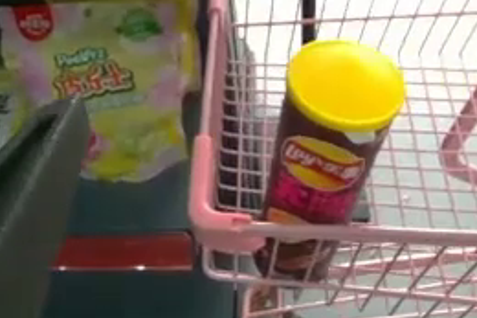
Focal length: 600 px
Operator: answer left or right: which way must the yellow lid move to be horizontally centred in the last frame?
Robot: left
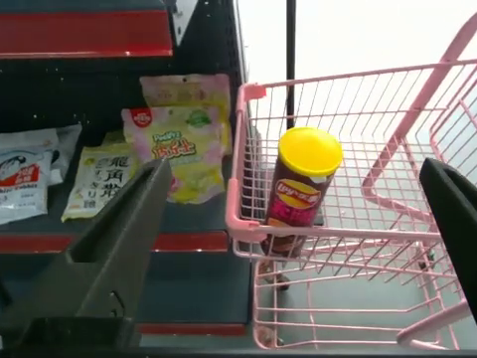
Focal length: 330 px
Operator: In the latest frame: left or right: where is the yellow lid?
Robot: right
